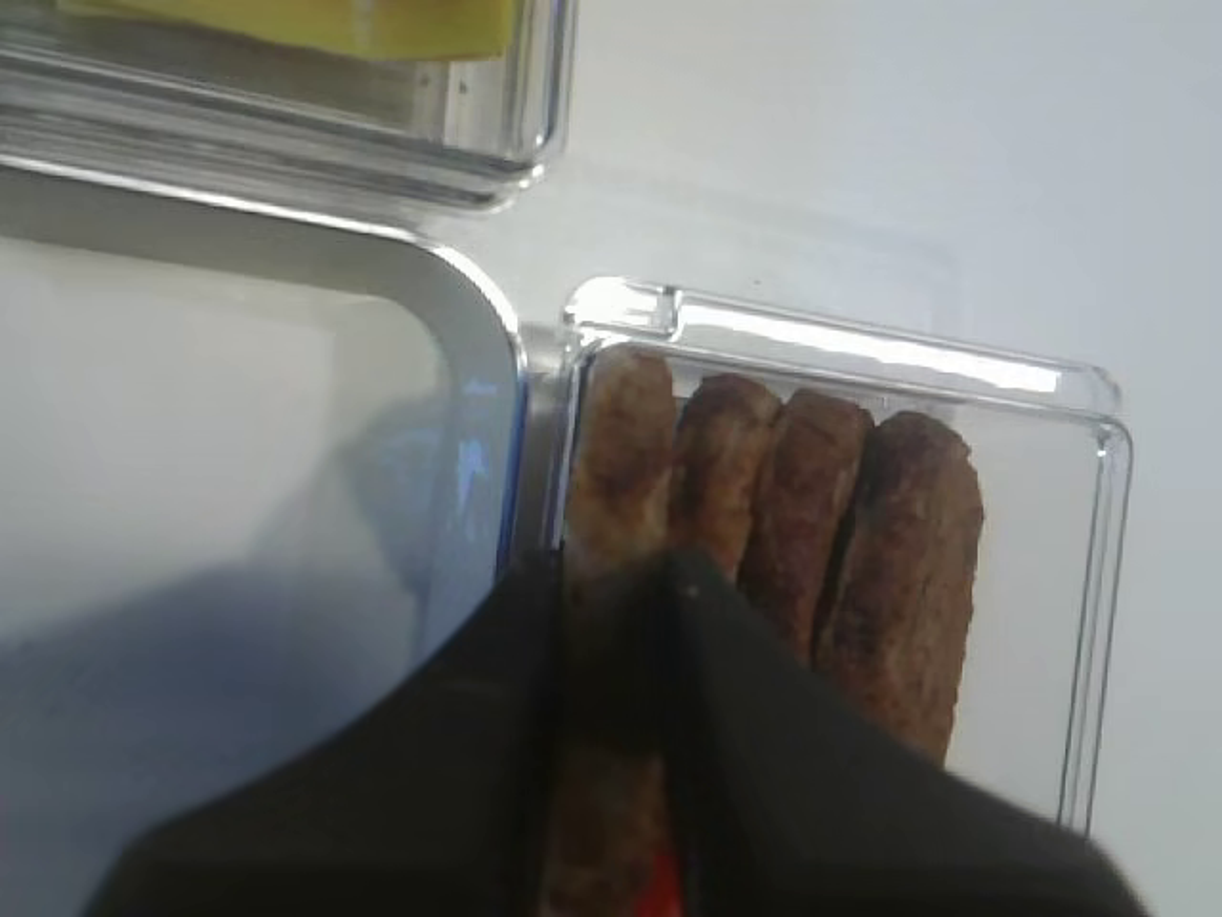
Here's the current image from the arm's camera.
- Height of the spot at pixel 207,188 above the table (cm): 2.0
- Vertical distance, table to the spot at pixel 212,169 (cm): 2.2
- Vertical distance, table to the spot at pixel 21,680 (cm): 0.0
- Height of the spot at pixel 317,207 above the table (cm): 2.0
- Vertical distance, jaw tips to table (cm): 9.1
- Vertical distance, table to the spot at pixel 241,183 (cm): 2.0
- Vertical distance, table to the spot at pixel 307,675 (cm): 0.0
